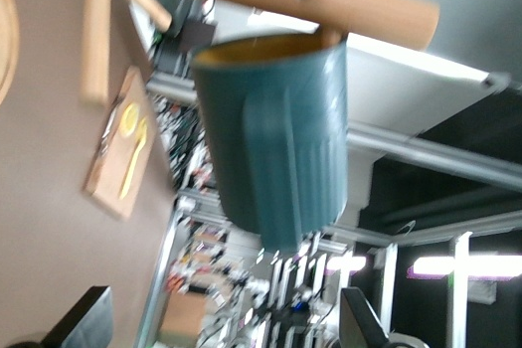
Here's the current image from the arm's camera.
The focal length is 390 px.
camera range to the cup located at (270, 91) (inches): 6.1
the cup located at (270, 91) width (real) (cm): 6.6
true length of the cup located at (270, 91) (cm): 11.1
